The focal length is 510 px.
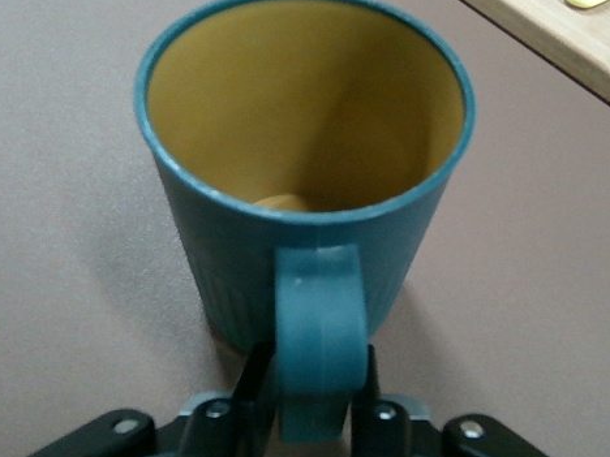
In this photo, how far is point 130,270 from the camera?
7.84 inches

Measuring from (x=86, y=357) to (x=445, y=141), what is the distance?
13.9 centimetres

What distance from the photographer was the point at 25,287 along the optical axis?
0.635 ft

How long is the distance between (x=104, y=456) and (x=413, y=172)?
10.7 centimetres

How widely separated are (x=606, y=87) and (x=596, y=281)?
12.6 cm

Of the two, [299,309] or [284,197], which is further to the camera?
[284,197]

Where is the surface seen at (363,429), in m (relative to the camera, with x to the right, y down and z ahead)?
(0.013, 0.045, 0.114)

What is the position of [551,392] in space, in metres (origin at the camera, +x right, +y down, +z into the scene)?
(0.088, 0.059, 0.177)

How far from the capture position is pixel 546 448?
166 millimetres

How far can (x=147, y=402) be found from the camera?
0.172 m

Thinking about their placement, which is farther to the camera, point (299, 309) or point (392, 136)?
point (392, 136)

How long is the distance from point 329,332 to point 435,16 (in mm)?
266

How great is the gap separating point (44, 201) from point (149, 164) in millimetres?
43

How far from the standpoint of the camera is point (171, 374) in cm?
17.7

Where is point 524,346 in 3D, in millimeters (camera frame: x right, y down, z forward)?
(83, 45, 186)

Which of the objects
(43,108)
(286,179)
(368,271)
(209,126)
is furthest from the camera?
(43,108)

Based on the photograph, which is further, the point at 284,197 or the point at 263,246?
the point at 284,197

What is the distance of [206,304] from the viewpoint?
16.9cm

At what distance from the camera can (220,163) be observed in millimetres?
172

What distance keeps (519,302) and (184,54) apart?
153 mm

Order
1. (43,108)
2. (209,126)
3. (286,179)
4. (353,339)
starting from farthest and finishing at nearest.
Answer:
(43,108)
(286,179)
(209,126)
(353,339)

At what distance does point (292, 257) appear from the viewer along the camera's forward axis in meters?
0.106

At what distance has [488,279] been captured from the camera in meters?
0.202
